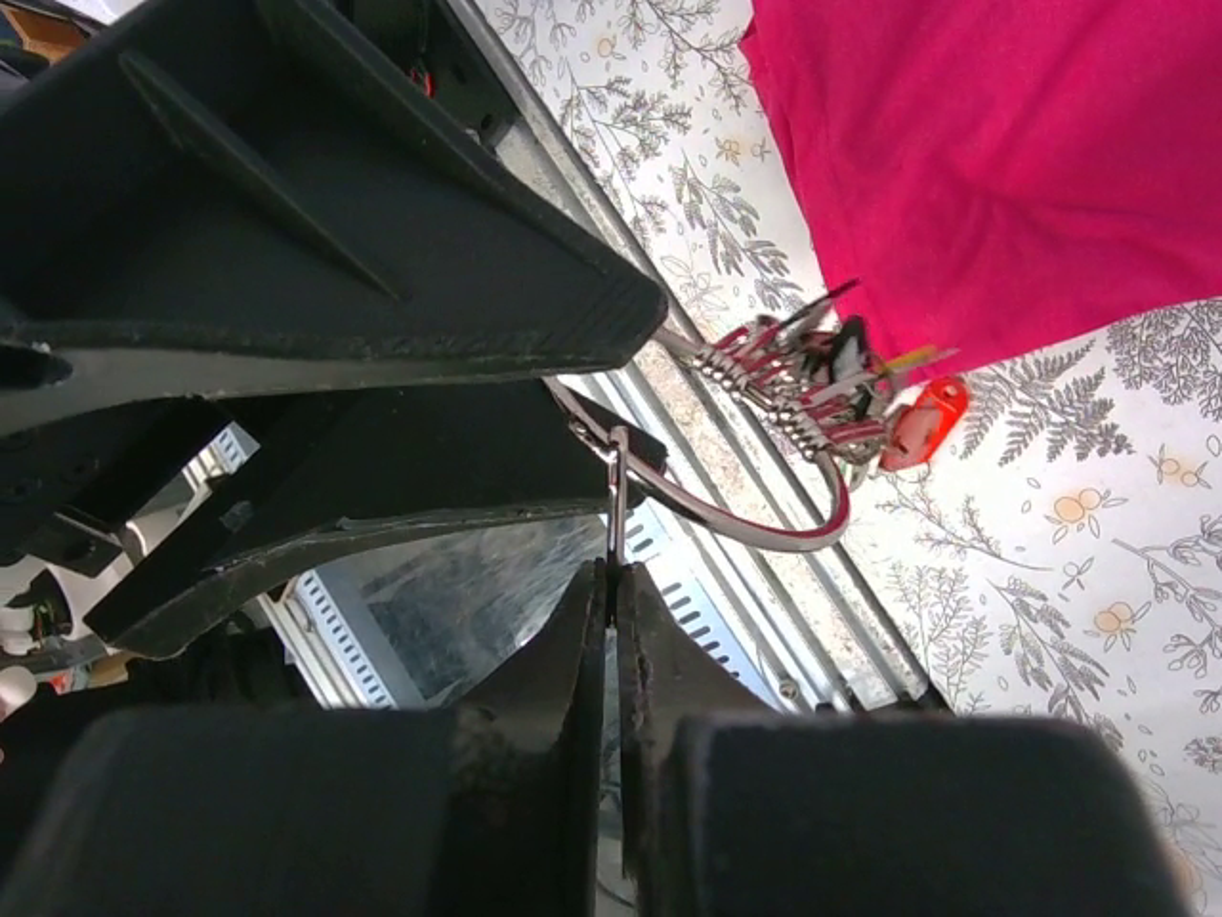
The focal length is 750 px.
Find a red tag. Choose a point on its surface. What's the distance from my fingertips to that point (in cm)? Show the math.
Where the fingertips would meet: pixel (614, 560), depth ≈ 14.9 cm
Red tag: pixel (927, 421), depth ≈ 36.5 cm
Forward = object depth - fingertip depth = 36.5 - 14.9 = 21.6 cm
Right of the fingertips ≈ 15.2 cm
Down from the fingertips ≈ -4.1 cm
Total distance = √(forward² + right² + down²) = √(21.6² + 15.2² + (-4.1)²) = 26.7 cm
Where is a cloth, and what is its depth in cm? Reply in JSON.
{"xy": [1003, 163], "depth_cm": 30.9}
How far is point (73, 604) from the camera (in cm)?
85.5
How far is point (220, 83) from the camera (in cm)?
10.7
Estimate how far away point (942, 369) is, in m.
0.35
